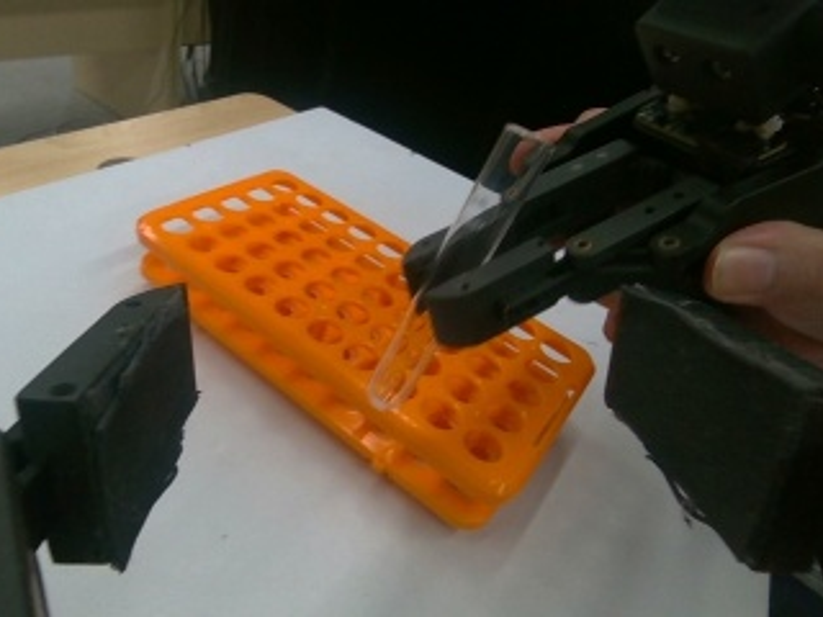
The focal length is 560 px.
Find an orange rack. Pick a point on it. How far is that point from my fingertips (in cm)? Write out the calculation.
Where the fingertips would meet: pixel (393, 318), depth ~ 11.2 cm
Orange rack: pixel (286, 263), depth ~ 31.0 cm
Ahead = object depth - fingertip depth = 31.0 - 11.2 = 19.8 cm
Right of the fingertips ~ -4.2 cm
Down from the fingertips ~ -2.7 cm
Total distance = sqrt(ahead**2 + right**2 + down**2) = sqrt(19.8**2 + (-4.2)**2 + (-2.7)**2) = 20.4 cm
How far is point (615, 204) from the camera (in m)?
0.197
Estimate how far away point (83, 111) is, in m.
1.971
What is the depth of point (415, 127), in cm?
127.1
